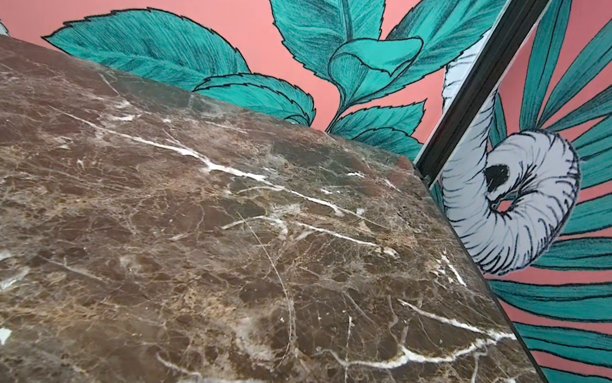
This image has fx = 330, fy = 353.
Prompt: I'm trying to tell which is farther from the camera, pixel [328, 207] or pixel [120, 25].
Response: Pixel [120, 25]

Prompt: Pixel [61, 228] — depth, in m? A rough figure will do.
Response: 0.21 m

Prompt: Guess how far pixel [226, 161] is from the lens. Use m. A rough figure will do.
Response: 0.33 m

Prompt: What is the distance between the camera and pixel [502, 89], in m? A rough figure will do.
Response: 0.46 m

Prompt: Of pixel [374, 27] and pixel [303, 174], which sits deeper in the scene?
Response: Pixel [374, 27]

